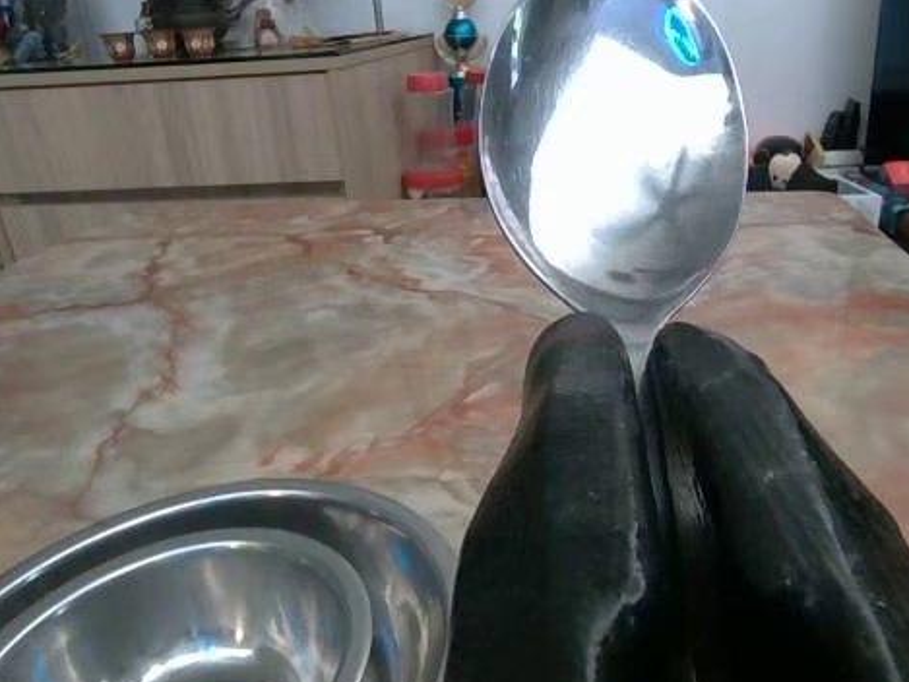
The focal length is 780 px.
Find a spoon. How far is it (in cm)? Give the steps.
Location: (613, 132)
Edges: (522, 257), (709, 17)
Size in pixels = sqrt((709 - 522)**2 + (257 - 17)**2) = 304 px
True size ~ 4.9 cm
Depth = focal length * true size / size in pixels = 780 * 4.9 / 304 = 12.6 cm
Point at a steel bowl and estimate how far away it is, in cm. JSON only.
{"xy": [171, 636], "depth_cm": 25.0}
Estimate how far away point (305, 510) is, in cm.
27.7
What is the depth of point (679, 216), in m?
0.12
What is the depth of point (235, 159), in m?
1.03
